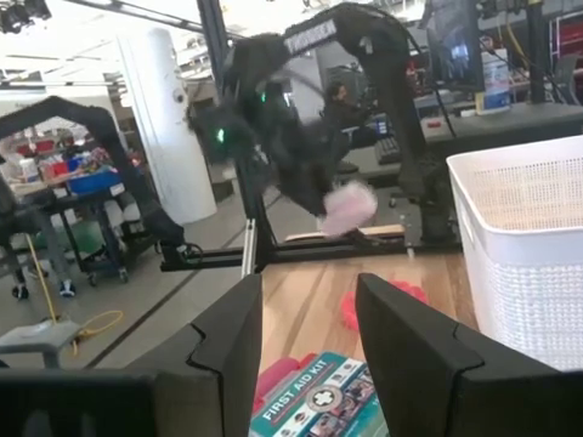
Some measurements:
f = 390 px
Please report the distance between the lens and pixel x=157, y=336.
2.37 m
What's the camera's distance to pixel x=23, y=279?
3.39 m
Which one is closer up, pixel x=273, y=293 or pixel x=62, y=153?
pixel x=273, y=293
Is pixel x=412, y=412 more than 0.03 m from where the picture was taken?
yes
